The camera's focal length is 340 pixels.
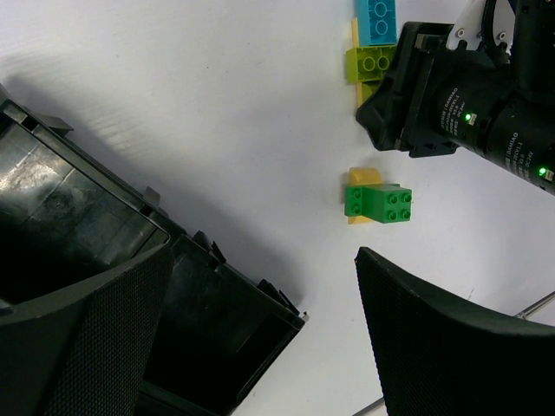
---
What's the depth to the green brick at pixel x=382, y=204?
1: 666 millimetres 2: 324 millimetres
2: 324 millimetres
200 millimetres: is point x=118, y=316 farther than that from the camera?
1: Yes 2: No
2: No
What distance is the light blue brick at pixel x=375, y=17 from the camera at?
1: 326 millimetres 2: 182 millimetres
1: 326 millimetres
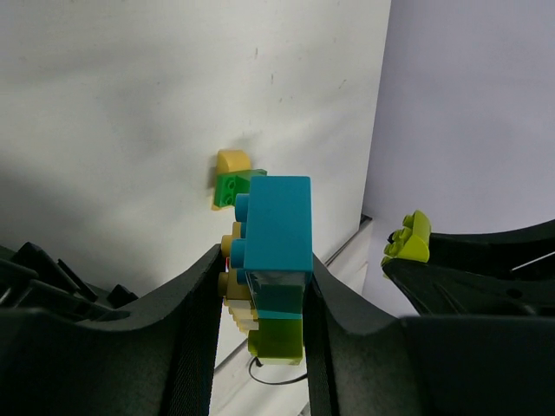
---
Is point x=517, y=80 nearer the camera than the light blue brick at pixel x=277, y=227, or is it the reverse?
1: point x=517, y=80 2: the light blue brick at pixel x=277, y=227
2: the light blue brick at pixel x=277, y=227
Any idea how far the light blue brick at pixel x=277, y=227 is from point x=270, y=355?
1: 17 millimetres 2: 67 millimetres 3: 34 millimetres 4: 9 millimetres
2: 67 millimetres
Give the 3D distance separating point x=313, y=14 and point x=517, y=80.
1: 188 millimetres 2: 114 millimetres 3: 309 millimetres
3: 309 millimetres
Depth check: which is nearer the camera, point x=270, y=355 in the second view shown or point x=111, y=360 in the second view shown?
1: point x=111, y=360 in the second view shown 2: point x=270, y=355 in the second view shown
1: point x=111, y=360 in the second view shown
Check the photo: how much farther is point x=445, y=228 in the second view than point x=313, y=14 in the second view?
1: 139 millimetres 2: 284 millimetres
2: 284 millimetres
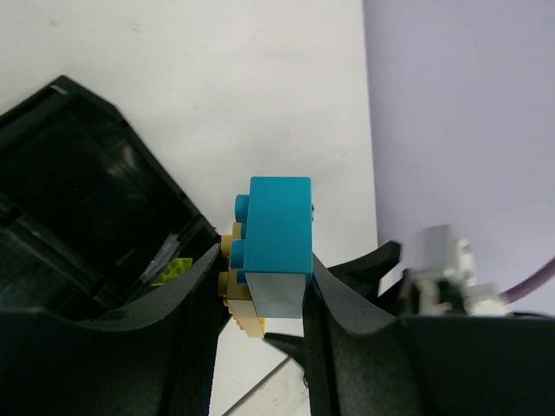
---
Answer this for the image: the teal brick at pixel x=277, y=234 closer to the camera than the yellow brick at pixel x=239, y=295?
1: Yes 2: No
1: Yes
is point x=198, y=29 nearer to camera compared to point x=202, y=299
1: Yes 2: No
2: No
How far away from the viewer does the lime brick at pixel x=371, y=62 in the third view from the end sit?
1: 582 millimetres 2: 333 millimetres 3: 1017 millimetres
2: 333 millimetres
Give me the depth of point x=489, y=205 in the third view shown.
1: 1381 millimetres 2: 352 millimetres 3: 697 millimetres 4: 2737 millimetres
3: 697 millimetres
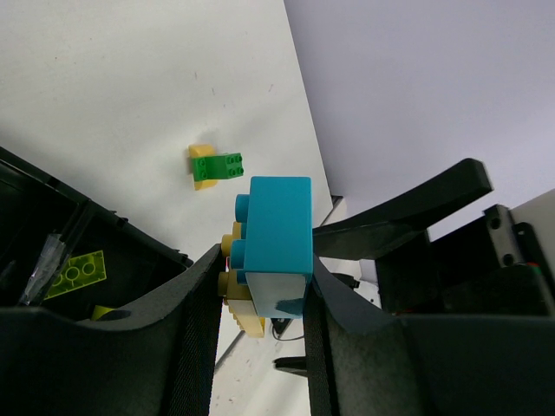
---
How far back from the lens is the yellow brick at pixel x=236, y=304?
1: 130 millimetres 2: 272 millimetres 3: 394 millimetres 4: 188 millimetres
1: 130 millimetres
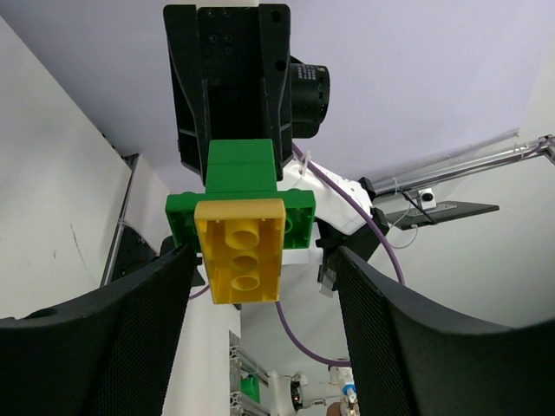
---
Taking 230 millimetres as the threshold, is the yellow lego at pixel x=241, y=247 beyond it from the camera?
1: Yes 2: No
2: No
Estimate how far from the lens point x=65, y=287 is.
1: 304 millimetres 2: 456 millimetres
2: 456 millimetres
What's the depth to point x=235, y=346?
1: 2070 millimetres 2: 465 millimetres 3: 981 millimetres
3: 981 millimetres
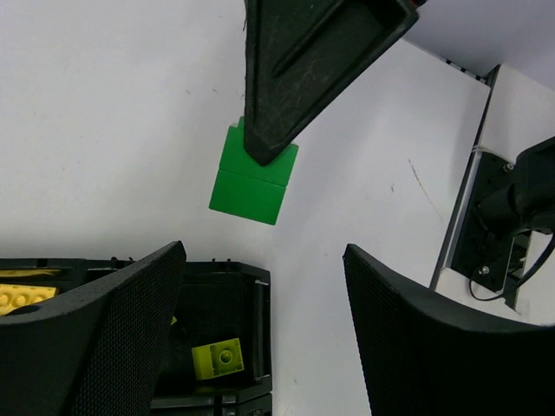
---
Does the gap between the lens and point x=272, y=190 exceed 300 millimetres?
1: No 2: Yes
1: No
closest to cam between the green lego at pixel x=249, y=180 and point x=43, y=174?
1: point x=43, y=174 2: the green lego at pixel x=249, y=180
2: the green lego at pixel x=249, y=180
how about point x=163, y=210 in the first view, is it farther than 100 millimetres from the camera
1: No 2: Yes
2: Yes
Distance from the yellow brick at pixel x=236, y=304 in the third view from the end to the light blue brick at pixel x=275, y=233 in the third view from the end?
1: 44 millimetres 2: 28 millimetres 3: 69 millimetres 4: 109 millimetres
1: 44 millimetres
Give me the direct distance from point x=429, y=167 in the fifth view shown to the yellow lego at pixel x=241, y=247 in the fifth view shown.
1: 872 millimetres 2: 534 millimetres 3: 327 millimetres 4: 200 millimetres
1: 872 millimetres
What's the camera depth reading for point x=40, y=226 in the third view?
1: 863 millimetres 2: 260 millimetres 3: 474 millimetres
2: 260 millimetres
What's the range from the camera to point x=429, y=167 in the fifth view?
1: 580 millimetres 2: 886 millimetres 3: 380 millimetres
2: 886 millimetres
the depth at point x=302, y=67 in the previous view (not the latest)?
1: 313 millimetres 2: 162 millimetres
1: 313 millimetres
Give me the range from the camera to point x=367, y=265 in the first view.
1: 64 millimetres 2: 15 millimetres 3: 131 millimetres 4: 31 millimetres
3: 131 millimetres
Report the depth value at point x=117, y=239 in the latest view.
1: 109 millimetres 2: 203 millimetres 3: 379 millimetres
3: 379 millimetres
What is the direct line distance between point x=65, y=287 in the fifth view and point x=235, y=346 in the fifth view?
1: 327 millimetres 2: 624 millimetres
2: 624 millimetres
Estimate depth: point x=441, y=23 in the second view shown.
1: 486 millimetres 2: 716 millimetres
1: 486 millimetres
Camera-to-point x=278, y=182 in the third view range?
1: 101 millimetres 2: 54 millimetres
1: 101 millimetres
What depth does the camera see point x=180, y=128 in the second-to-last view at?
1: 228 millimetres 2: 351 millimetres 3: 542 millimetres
1: 228 millimetres
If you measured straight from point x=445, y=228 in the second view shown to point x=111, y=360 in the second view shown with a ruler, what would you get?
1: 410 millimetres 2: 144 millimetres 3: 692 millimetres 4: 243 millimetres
3: 692 millimetres
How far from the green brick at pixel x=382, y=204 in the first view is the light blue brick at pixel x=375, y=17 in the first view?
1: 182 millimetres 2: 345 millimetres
1: 182 millimetres
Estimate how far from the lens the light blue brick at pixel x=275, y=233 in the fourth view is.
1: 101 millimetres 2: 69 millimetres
1: 101 millimetres
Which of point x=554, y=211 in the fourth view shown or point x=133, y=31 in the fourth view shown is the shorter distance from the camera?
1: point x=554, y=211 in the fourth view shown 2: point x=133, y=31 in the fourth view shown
1: point x=554, y=211 in the fourth view shown
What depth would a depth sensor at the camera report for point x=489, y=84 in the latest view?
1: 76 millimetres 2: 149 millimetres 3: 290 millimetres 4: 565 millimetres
4: 565 millimetres
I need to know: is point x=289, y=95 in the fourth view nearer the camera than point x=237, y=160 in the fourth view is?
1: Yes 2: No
2: No
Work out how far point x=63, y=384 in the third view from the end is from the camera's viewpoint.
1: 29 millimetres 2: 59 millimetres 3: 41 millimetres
3: 41 millimetres
